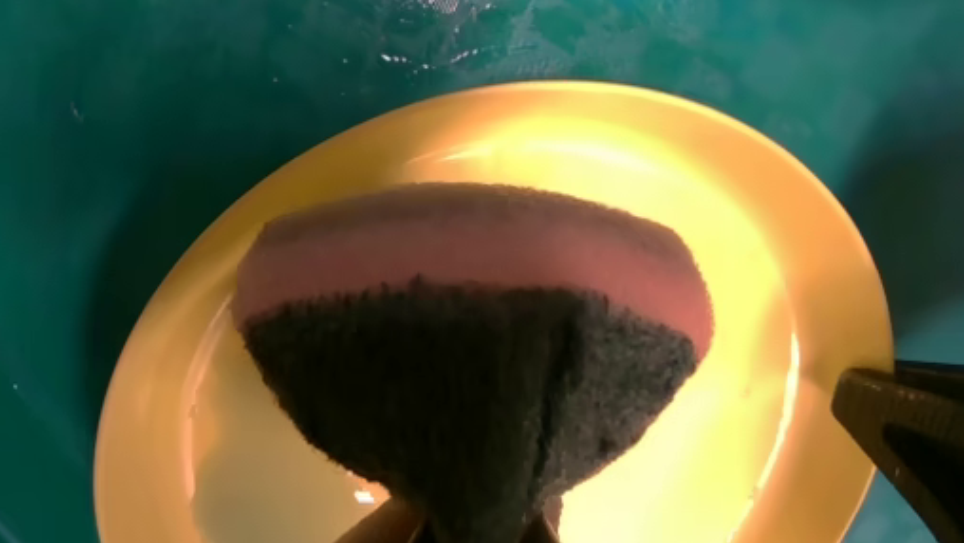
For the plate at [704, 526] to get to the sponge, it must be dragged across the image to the left.
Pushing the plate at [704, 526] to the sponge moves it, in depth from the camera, closer
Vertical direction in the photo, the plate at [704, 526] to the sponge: up.
